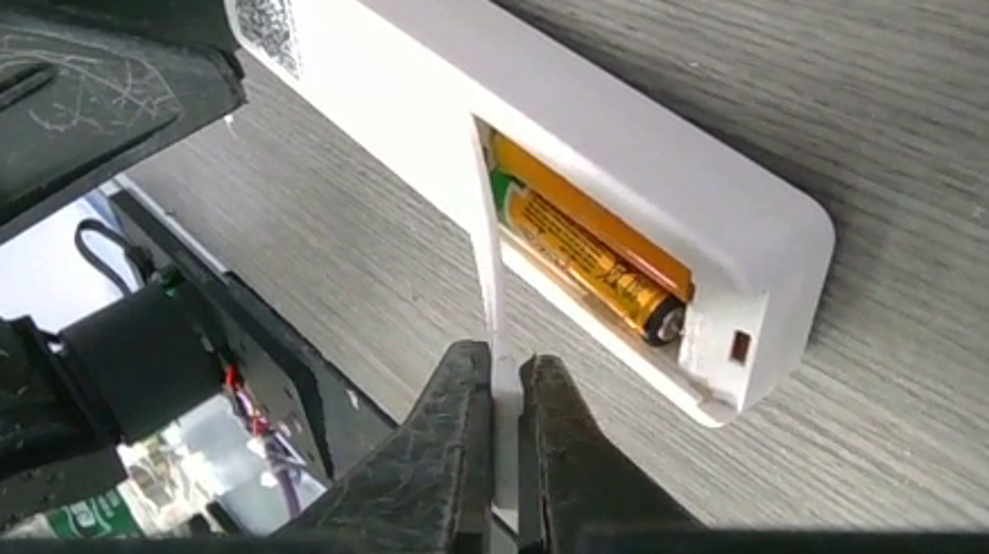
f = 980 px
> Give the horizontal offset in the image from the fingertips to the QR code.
5.3 centimetres left
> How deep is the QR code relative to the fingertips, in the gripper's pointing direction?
around 8.6 centimetres
